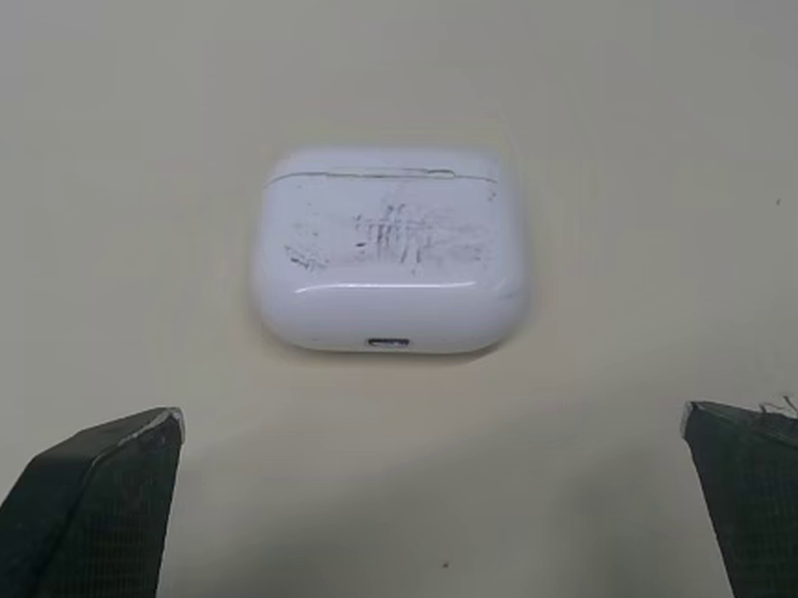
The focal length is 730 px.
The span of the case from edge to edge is 47 mm.
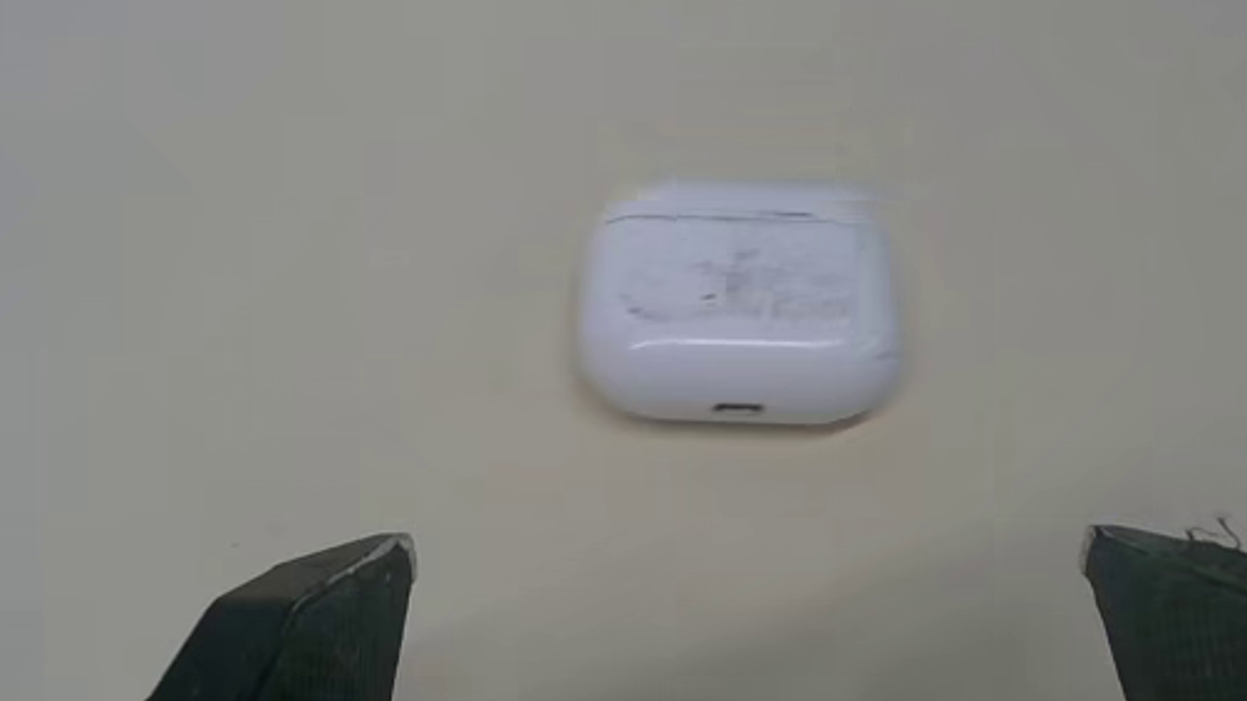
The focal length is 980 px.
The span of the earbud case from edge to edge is 48 mm.
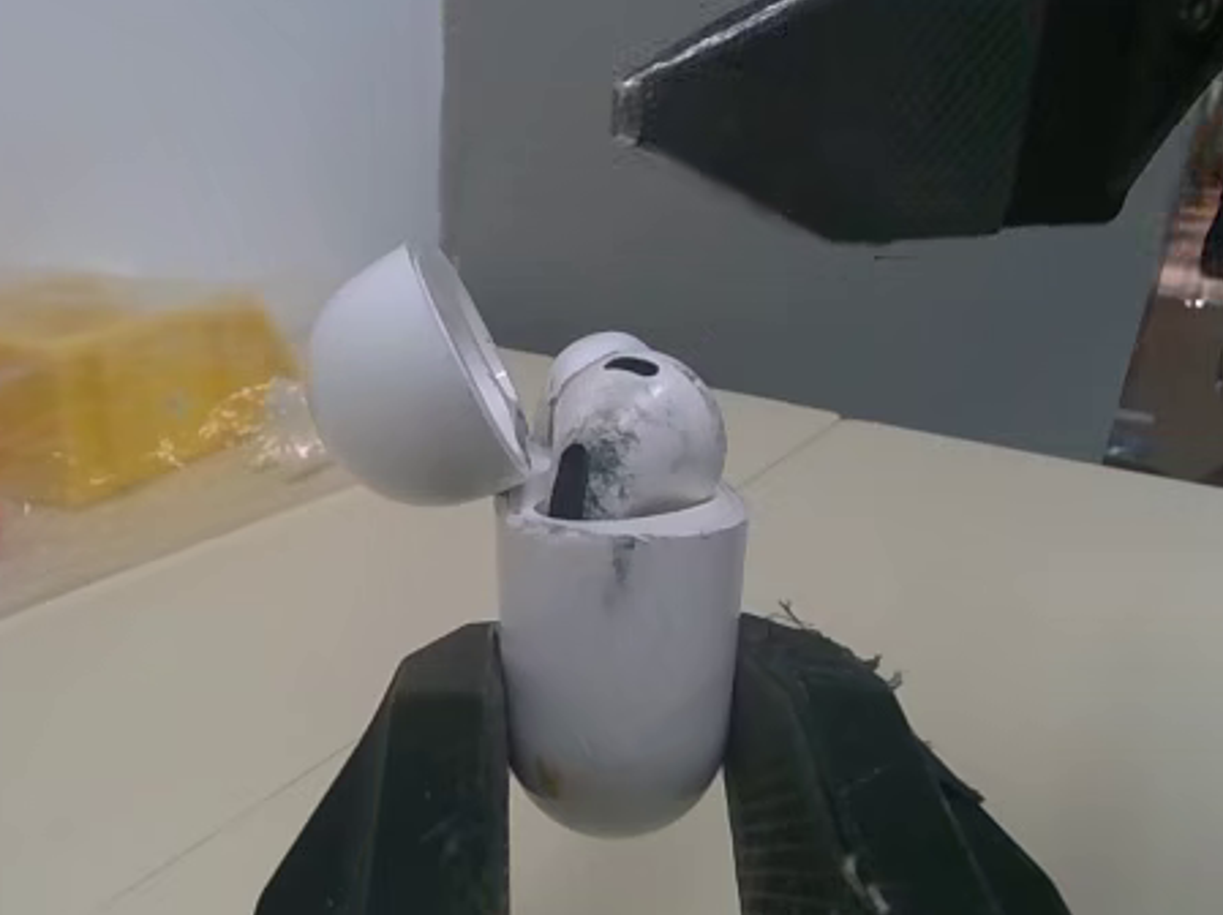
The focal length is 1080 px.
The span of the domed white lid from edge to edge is 15 mm.
